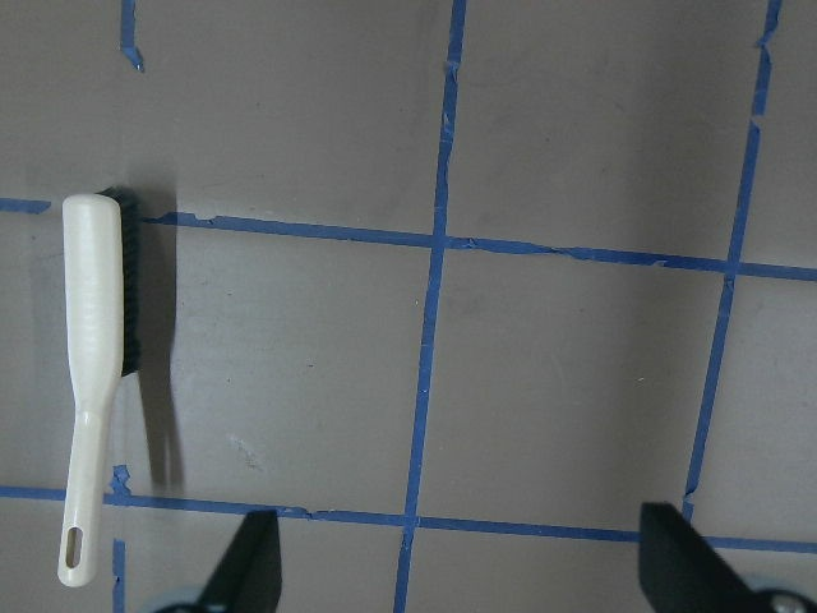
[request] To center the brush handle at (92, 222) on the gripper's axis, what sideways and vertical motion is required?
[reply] Move the gripper 232 mm left and 87 mm up.
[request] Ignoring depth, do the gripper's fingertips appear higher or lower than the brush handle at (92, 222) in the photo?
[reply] The gripper's fingertips are lower in the photo.
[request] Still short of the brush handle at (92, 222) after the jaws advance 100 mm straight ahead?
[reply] yes
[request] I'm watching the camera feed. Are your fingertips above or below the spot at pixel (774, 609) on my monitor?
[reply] The fingertips appear above the spot at pixel (774, 609) in the frame.
